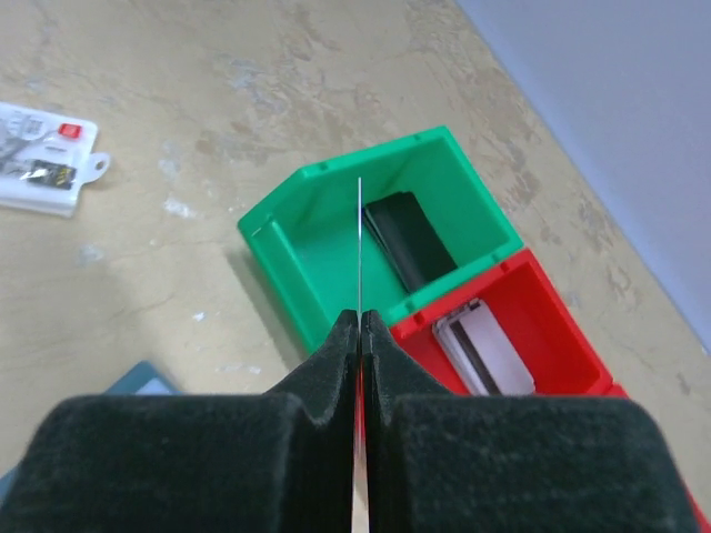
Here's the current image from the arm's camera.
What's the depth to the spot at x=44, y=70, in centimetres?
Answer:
33.2 centimetres
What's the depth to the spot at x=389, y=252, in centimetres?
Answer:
37.3 centimetres
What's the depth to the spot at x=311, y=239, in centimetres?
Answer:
36.3 centimetres
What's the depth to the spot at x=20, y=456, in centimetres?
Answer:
24.2 centimetres
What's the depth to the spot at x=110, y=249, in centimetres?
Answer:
30.1 centimetres
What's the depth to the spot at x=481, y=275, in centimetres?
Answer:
31.3 centimetres
